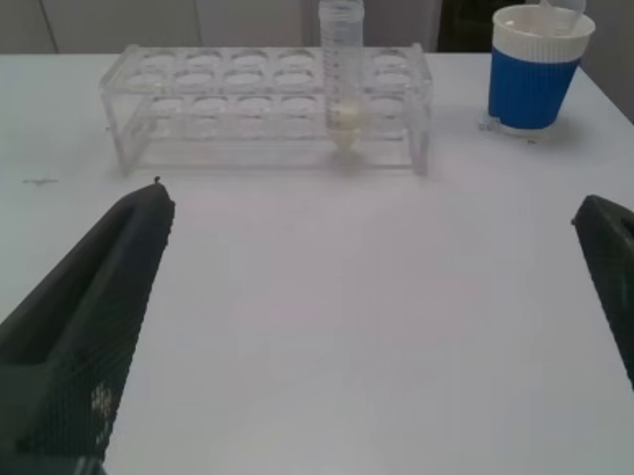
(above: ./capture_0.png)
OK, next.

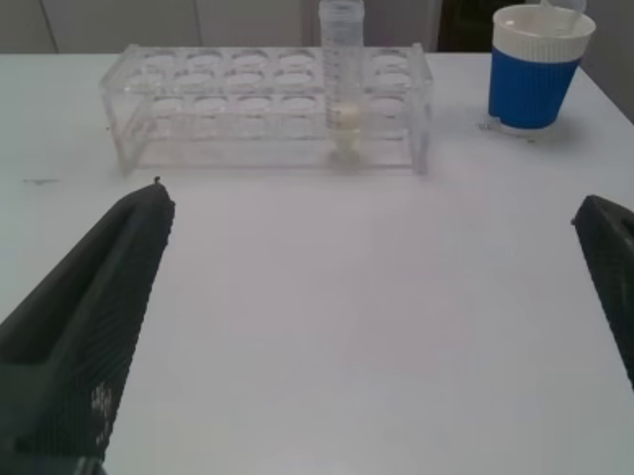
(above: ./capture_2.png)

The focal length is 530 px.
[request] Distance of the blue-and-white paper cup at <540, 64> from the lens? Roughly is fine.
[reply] 404 mm
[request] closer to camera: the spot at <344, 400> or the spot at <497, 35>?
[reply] The spot at <344, 400>
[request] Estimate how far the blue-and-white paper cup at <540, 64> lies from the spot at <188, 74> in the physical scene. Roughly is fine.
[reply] 273 mm
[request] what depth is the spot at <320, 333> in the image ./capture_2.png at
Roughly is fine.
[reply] 292 mm
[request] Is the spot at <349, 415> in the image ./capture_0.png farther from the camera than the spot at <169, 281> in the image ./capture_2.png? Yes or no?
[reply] No
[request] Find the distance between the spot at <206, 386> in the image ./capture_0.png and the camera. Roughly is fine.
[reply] 269 mm
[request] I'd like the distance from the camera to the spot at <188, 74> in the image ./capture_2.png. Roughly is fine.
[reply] 415 mm
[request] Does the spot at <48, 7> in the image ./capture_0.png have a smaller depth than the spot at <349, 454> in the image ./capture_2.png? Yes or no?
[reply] No
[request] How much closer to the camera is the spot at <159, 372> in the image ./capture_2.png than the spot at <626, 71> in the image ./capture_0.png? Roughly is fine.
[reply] 1214 mm
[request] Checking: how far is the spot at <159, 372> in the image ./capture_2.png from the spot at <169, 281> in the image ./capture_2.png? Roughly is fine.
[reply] 66 mm
